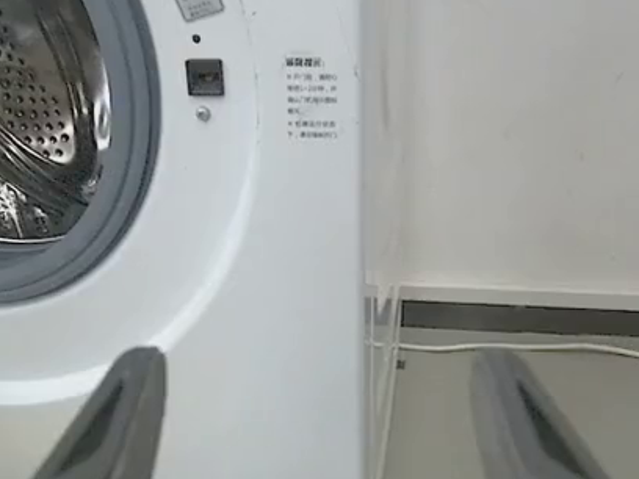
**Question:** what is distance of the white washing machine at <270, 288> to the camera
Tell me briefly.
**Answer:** Looks like 507 mm.

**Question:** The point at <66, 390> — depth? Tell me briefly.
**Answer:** Maybe 577 mm.

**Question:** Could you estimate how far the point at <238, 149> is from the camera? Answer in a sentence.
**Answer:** I'd estimate 492 mm.

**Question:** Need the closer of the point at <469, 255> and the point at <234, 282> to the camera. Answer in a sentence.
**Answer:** It looks like the point at <234, 282> is nearer.

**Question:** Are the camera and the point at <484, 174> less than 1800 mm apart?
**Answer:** Yes

